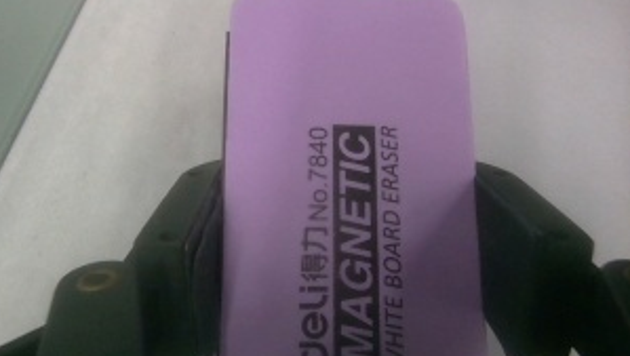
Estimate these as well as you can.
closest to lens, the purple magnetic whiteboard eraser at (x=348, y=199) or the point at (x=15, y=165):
purple magnetic whiteboard eraser at (x=348, y=199)
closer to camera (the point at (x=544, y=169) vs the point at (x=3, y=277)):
point at (x=3, y=277)
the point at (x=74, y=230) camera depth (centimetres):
12.2
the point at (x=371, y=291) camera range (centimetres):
7.5
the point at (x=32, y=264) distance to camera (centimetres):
11.9
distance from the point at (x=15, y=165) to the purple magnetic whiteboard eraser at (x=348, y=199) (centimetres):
10.3
